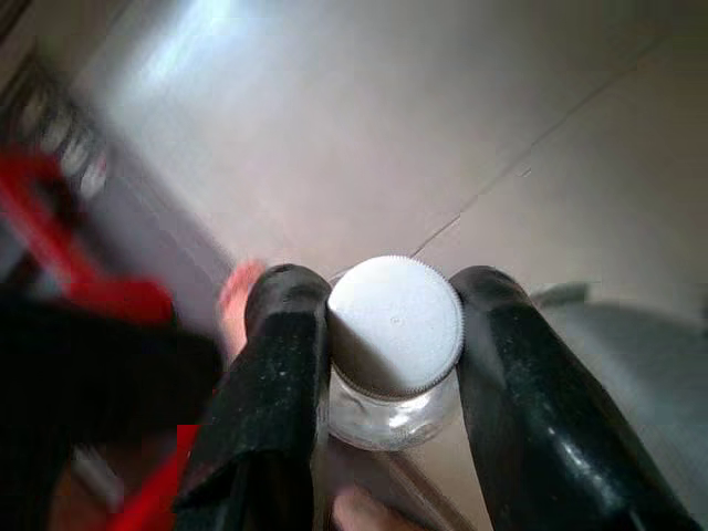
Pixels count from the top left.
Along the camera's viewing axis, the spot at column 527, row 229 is 648 millimeters out.
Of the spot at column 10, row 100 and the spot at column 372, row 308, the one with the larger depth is the spot at column 10, row 100.
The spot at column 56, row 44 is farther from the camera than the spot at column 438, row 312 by 729 millimeters.
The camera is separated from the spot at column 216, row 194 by 747 millimeters.
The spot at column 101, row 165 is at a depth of 799 millimeters.
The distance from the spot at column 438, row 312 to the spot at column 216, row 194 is 722 millimeters.
